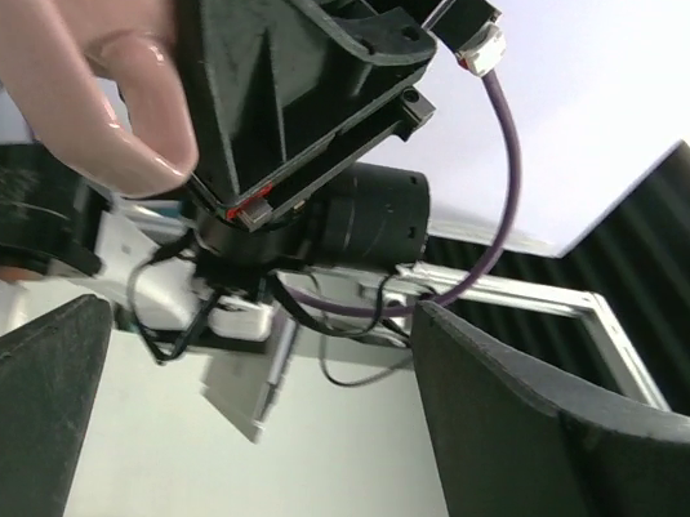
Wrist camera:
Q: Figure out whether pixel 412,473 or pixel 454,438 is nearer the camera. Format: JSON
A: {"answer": "pixel 454,438"}
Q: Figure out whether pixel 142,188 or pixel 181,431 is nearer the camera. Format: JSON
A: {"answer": "pixel 142,188"}
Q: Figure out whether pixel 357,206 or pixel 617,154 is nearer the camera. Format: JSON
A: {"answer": "pixel 357,206"}
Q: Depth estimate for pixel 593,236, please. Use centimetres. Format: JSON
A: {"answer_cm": 261.7}
